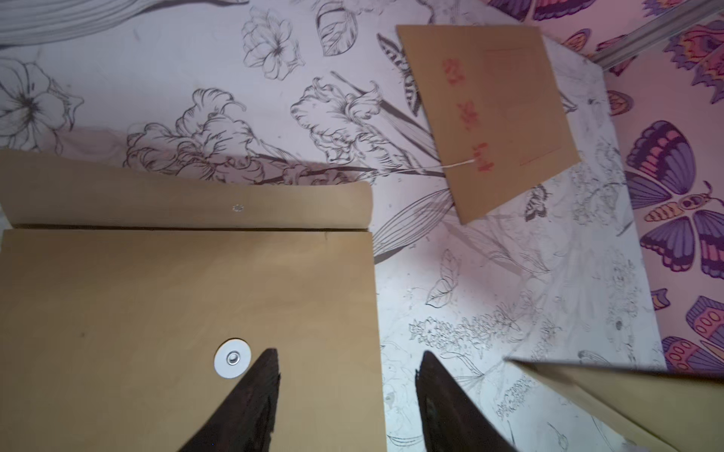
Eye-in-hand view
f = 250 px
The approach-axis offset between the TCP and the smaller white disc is 5.7 centimetres.
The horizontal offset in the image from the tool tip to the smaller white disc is 8.3 centimetres to the left.
